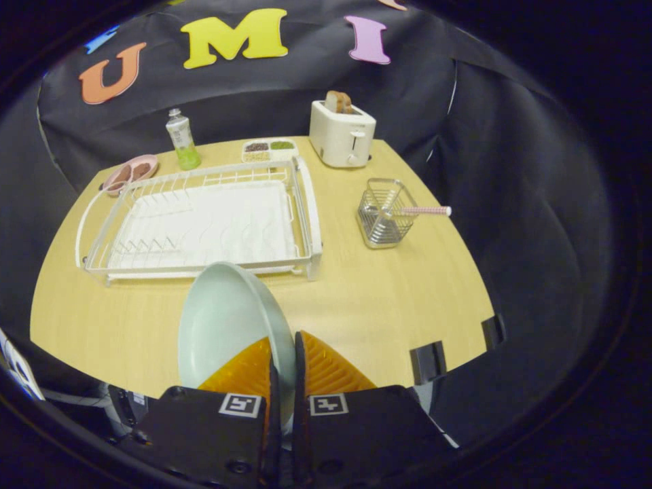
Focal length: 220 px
> Say the depth of the pale wood-grain desk at x=392, y=292.
A: 34.3 centimeters
B: 50.6 centimeters
A
> camera distance: the pink dish at x=131, y=172 less than the dish rack at x=202, y=224?
A: Yes
B: No
B
> Is point x=257, y=188 more in the foreground than the spoon at x=423, y=211?
A: Yes
B: No
B
> Do you think the white toaster at x=341, y=132 or point x=137, y=365 is closer to the camera?
A: the white toaster at x=341, y=132
B: point x=137, y=365
B
> does point x=170, y=217 sit further than 61 centimeters away from the lens
A: Yes
B: No
B
